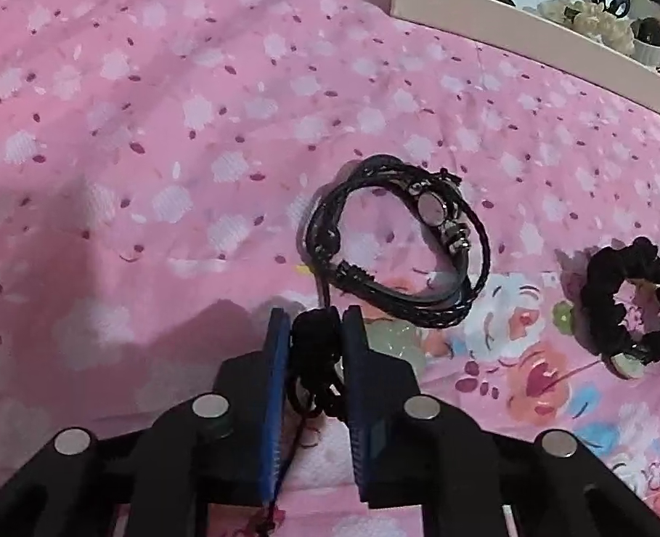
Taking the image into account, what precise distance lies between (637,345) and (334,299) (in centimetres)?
13.9

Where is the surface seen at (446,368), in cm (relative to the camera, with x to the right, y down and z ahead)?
(4.2, 3.7, 15.6)

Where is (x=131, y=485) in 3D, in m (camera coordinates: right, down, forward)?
(-0.034, 0.039, 0.067)

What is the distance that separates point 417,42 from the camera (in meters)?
0.255

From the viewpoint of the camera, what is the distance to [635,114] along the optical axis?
278 millimetres

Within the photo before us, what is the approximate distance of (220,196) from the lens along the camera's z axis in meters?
0.172

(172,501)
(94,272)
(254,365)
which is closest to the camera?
(172,501)

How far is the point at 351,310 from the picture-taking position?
0.389 feet

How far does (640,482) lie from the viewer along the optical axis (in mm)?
139

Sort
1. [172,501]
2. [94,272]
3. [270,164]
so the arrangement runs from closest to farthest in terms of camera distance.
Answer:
[172,501] → [94,272] → [270,164]

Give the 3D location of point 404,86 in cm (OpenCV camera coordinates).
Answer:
(4.1, -9.7, 22.6)

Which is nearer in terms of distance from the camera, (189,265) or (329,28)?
(189,265)

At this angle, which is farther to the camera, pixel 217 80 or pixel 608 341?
pixel 217 80

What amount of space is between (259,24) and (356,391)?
21.6 centimetres

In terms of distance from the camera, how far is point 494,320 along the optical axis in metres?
0.169

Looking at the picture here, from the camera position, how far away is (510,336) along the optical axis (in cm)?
16.7

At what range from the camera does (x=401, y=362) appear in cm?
9.8

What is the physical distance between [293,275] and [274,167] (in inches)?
1.98

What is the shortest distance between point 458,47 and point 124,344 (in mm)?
261

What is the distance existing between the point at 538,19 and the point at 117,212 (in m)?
0.281

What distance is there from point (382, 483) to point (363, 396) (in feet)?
0.068

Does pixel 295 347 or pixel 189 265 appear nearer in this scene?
pixel 295 347

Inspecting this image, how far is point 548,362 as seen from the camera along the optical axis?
0.164m
